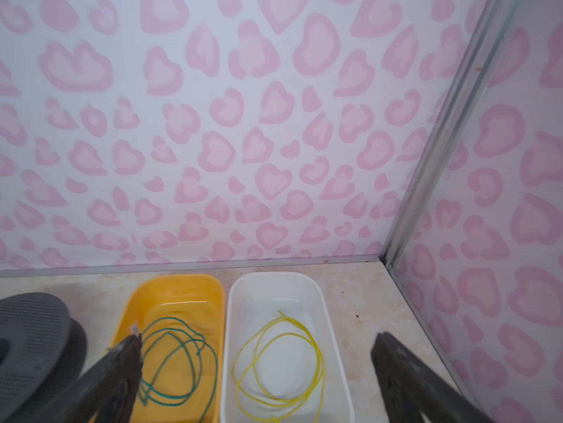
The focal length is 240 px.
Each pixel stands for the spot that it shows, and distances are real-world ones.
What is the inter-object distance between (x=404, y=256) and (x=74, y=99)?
0.714 meters

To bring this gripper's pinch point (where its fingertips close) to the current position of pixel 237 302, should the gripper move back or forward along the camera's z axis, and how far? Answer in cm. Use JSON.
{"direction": "forward", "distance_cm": 32.6}

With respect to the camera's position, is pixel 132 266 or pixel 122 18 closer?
pixel 122 18

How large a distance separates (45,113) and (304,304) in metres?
0.541

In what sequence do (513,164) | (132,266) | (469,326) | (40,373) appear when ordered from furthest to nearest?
1. (132,266)
2. (469,326)
3. (513,164)
4. (40,373)

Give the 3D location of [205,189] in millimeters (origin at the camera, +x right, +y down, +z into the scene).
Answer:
(-154, -41, 457)

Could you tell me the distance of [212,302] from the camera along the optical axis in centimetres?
44.4

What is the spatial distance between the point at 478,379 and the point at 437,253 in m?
0.201

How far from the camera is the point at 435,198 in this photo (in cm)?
50.3

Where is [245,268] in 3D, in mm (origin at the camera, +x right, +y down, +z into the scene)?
(-87, 124, 541)

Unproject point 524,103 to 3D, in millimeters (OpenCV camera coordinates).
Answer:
(327, -137, 360)

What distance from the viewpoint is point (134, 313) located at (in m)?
0.382

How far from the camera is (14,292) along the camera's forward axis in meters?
0.428

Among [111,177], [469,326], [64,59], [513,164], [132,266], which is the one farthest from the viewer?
[132,266]

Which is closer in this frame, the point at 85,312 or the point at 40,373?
the point at 40,373

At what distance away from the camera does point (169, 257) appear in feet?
1.761

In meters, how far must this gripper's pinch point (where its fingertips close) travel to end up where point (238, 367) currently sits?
0.341

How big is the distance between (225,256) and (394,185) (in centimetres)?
40.1

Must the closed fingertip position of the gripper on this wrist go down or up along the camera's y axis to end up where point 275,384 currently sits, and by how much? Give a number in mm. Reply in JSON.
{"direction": "down", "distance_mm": 200}

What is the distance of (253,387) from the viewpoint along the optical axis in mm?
358

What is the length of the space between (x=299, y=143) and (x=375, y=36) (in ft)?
0.584

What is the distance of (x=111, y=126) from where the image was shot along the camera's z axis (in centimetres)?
36.8

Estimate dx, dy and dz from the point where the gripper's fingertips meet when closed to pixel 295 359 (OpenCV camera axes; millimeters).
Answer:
(31, 179, 304)

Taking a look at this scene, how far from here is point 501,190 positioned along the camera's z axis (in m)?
0.392

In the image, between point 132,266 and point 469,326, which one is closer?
point 469,326

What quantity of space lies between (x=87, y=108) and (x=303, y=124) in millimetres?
355

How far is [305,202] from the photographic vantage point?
0.511m
